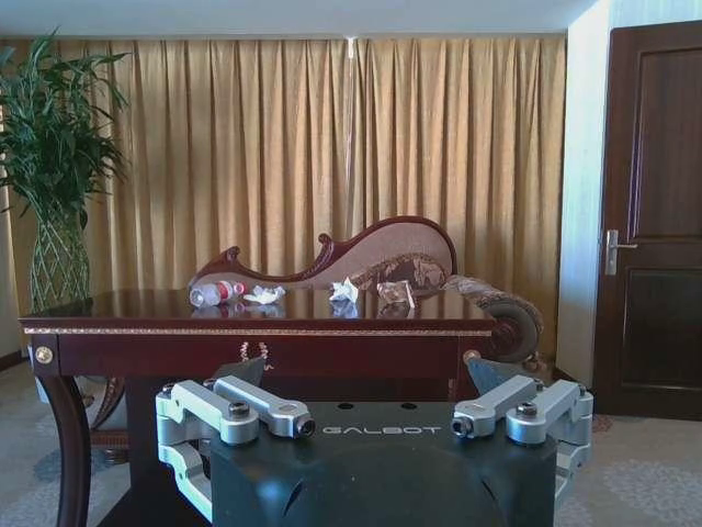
please estimate depth for the surface at (670, 127)
[metres] Digits only.
2.15
Estimate the camera's range to the surface at (495, 189). [metres] Digits only.
3.20
Which sits in front relative to the camera, the surface at (680, 471) or the surface at (191, 181)?
surface at (680, 471)
From the camera, how far is the surface at (614, 73) (metres)? Digits only.
2.19
i need the depth for the surface at (269, 126)
[metres] Digits only.
3.12
